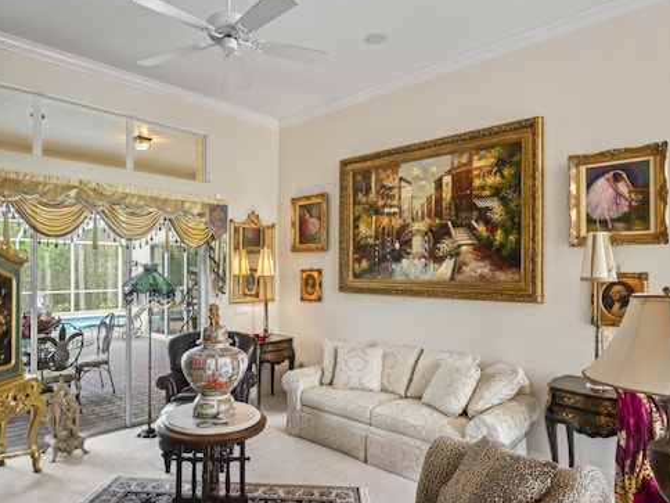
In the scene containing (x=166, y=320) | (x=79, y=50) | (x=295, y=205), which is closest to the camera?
(x=79, y=50)

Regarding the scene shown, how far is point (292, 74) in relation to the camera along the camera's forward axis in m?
4.62

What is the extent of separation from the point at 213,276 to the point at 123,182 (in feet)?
4.63

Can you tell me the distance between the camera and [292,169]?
5927mm

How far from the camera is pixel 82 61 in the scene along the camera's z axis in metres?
4.23

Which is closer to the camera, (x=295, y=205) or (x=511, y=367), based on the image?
(x=511, y=367)

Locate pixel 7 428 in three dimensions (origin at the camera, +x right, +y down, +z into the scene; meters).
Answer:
(-2.92, 1.58, 3.93)

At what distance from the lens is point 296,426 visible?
4.39 metres

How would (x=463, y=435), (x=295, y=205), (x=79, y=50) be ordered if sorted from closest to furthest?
1. (x=463, y=435)
2. (x=79, y=50)
3. (x=295, y=205)

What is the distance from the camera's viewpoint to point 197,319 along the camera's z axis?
5.20m

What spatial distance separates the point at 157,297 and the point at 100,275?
596mm

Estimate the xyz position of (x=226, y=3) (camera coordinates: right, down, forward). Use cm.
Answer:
(-81, -183, 342)

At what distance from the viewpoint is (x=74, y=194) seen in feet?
13.4

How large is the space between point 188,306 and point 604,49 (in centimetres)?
446

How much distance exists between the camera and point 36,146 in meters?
4.00

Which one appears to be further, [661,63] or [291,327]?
[291,327]

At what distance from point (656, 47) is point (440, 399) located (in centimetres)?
296

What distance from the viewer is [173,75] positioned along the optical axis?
458 centimetres

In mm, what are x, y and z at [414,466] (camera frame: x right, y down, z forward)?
(593, 1619, 3539)

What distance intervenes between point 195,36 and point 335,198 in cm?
231

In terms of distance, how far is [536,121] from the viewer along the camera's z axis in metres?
3.89

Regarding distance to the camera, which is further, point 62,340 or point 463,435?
point 62,340

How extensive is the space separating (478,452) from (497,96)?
125 inches
